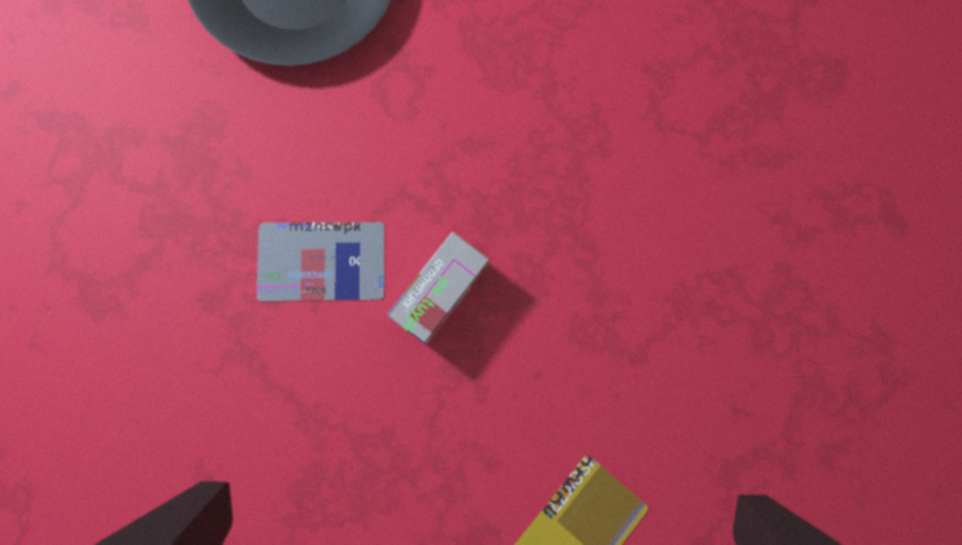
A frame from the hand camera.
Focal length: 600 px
Measured from the fingertips, the card at pixel column 587, row 511 is 29.8 cm away.
Measured from the fingertips, the box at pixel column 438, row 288 is 26.2 cm away.
Measured from the fingertips, the card at pixel column 320, row 261 is 31.1 cm away.
